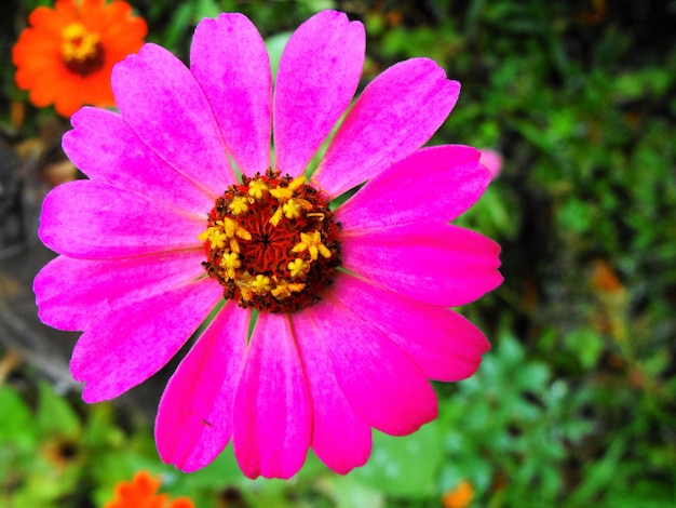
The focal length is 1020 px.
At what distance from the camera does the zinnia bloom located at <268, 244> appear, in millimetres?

126mm

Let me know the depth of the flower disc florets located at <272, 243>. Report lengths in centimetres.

12.5cm

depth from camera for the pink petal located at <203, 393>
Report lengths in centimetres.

12.4cm

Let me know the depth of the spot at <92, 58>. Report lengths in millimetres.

159mm

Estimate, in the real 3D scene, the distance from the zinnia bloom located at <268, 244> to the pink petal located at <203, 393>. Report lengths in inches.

0.8in

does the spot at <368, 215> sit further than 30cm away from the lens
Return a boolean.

False

